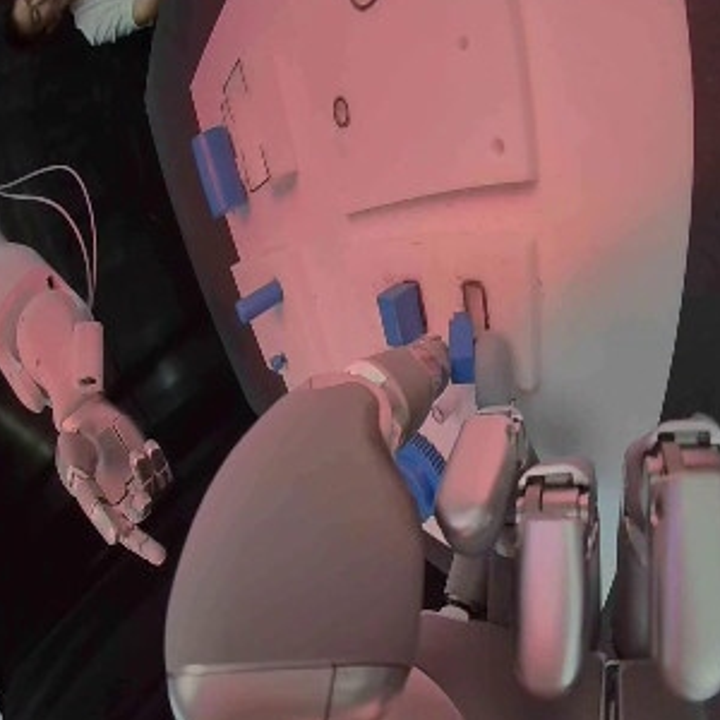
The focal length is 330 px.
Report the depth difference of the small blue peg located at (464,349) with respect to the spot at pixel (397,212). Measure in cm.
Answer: -3.0 cm.
